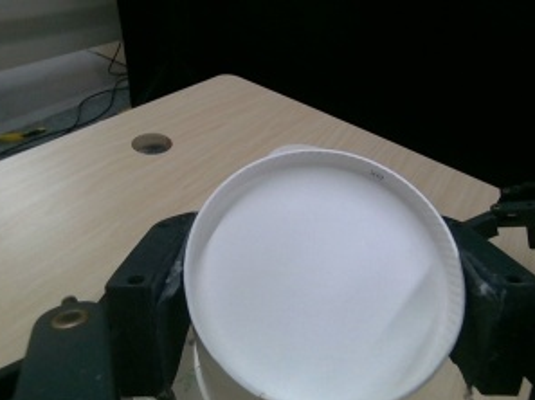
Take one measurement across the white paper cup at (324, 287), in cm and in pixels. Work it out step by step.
Physical span ≈ 5.5 cm
Opposite edges: (190, 307), (461, 267)
Span in pixels = √((461 − 190)² + (307 − 267)²) = 274 px
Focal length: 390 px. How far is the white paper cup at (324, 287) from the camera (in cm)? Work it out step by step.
Depth = focal length × physical span / span in pixels = 390 × 5.5 / 274 = 7.8 cm
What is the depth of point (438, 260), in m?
0.084
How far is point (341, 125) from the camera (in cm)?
59.3
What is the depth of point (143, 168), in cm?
45.1
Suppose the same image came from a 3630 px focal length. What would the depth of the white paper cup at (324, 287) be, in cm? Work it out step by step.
Depth = focal length × physical span / span in pixels = 3630 × 5.5 / 274 = 72.9 cm
